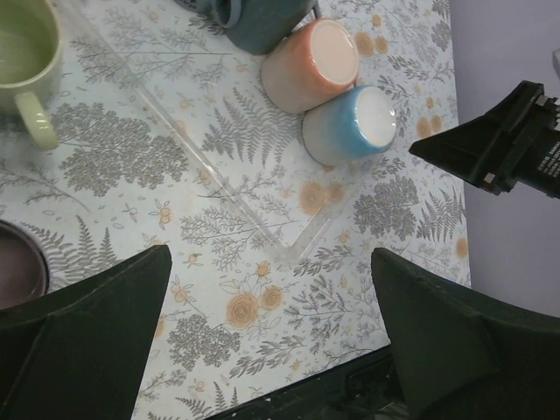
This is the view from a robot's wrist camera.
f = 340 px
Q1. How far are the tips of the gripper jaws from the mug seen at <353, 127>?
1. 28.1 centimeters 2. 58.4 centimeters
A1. 1.

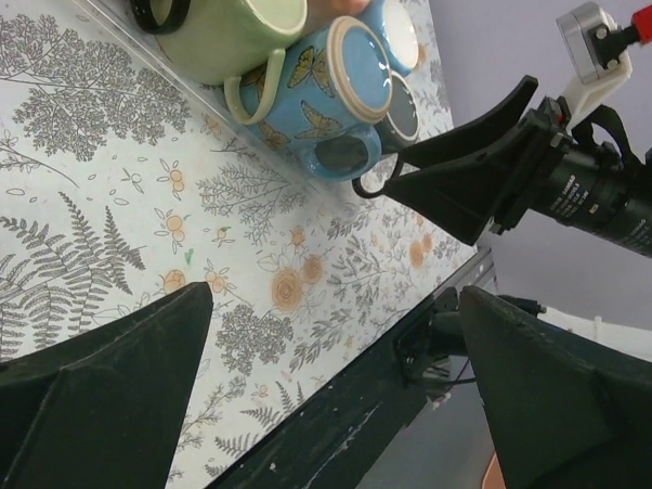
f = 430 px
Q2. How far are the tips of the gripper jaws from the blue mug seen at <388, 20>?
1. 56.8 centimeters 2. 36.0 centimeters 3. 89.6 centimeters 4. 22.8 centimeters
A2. 2.

